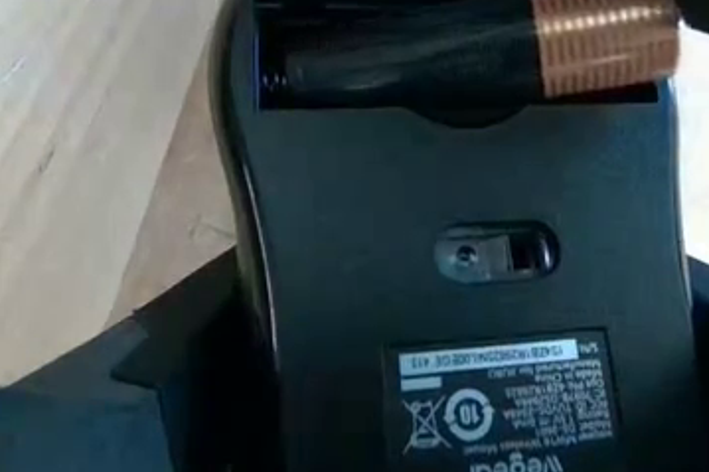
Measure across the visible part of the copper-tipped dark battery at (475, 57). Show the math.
Actual size ≈ 1.3 cm
Edge pixels: (466, 3), (484, 104)
Size in pixels = √((484 - 466)² + (104 - 3)²) = 103 px
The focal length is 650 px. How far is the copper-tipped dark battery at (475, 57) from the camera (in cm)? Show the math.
Distance = focal length · actual size / size in pixels = 650 · 1.3 / 103 = 8.2 cm
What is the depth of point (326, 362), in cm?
6.7
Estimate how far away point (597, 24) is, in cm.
7.5
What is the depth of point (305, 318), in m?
0.07
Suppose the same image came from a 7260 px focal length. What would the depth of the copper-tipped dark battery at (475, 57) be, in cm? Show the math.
Distance = focal length · actual size / size in pixels = 7260 · 1.3 / 103 = 91.6 cm
